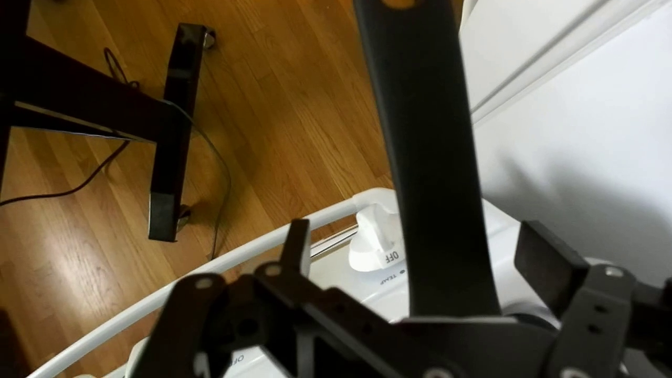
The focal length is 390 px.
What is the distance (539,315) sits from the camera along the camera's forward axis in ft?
0.74

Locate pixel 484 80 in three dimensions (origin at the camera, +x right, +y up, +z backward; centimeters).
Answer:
(15.2, 11.5, -40.4)

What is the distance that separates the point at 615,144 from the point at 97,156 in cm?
135.7

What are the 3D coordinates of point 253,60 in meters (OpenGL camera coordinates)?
(-0.273, 0.415, -1.231)

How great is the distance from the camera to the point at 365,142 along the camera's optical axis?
3.956ft

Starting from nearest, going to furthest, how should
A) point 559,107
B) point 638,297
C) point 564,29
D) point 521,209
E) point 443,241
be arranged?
point 638,297, point 443,241, point 564,29, point 559,107, point 521,209

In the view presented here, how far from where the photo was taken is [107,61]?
1.25m

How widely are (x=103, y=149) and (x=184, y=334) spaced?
4.424ft

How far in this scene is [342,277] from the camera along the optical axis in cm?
29.5

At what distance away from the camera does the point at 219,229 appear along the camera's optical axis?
3.934ft

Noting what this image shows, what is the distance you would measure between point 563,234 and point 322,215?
9.93 inches

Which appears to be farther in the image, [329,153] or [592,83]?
[329,153]

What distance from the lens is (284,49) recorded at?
4.043 ft

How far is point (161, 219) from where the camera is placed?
1.08 metres

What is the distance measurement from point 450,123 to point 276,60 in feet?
3.90

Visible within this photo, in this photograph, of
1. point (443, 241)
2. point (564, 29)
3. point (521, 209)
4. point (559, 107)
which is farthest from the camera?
point (521, 209)

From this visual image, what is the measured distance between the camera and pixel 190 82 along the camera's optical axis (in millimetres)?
1080

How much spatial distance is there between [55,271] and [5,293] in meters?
0.19

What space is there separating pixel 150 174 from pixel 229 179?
24.8cm

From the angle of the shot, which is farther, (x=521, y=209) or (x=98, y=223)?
(x=98, y=223)

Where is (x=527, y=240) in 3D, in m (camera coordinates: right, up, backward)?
(0.073, -0.019, -0.150)

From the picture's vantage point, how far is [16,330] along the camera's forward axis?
1.23 m
